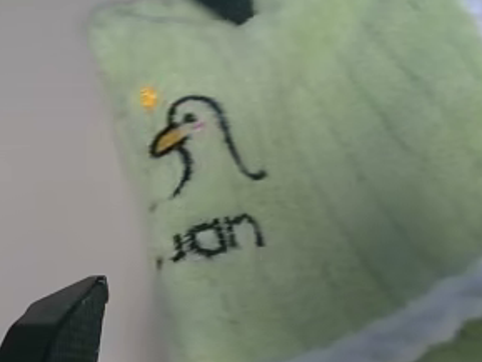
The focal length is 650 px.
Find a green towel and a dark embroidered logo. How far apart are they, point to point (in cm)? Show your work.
Green towel: pixel (347, 155), depth ≈ 20.9 cm
Dark embroidered logo: pixel (210, 239), depth ≈ 20.4 cm
Gap across the image ≈ 5.1 cm
Depth gap = 20.9 − 20.4 = 0.5 cm
Distance = √(gap across the image² + depth gap²) = √(5.1² + 0.5²) = 5.1 cm
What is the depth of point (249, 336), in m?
0.19
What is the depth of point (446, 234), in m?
0.19
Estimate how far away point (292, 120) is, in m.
0.22
